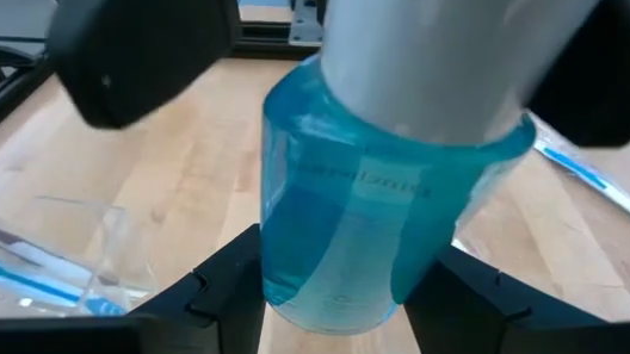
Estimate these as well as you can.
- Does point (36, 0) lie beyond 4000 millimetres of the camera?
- No
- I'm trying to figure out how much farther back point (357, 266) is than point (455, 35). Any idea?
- 27 millimetres more distance.
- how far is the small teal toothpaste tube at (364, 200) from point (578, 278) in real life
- It's about 279 millimetres.
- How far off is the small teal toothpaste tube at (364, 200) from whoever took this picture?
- Looks like 58 millimetres.
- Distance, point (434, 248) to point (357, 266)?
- 14 millimetres or so.
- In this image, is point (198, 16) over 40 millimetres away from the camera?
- Yes
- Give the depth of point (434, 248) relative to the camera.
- 70 millimetres.
